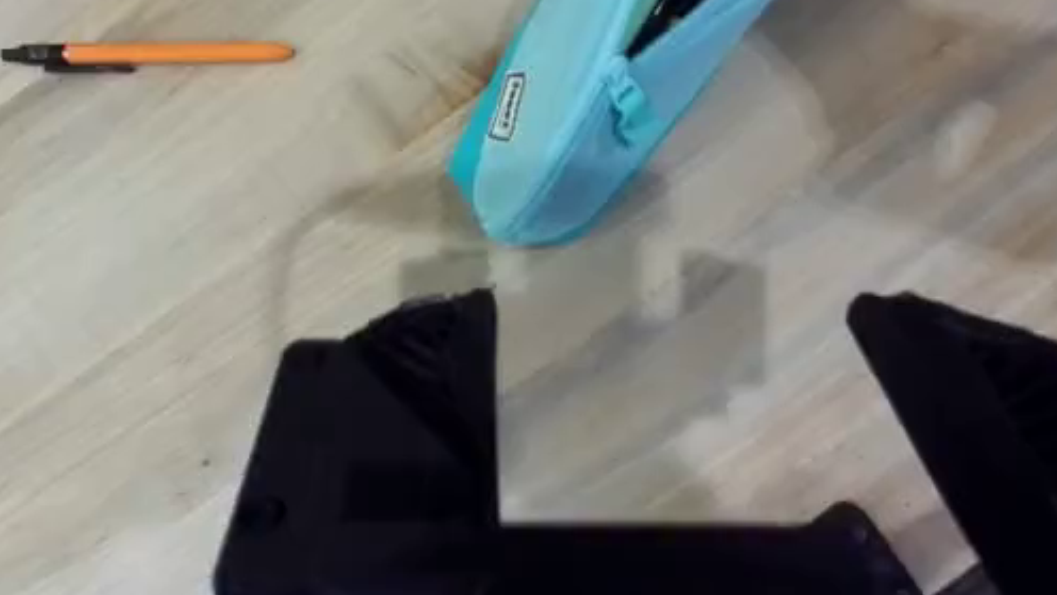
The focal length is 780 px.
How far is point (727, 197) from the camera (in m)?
0.411
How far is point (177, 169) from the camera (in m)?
0.403
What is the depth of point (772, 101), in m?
0.411
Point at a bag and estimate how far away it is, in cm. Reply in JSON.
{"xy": [644, 43], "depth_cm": 33.6}
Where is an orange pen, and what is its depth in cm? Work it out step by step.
Position in the image: (154, 54)
Edge pixels: (3, 59), (293, 56)
Apparent span = sqrt((293 - 3)^2 + (59 - 56)^2) = 290 px
Real span: about 14.8 cm
Distance = focal length * real span / apparent span = 780 * 14.8 / 290 = 39.8 cm
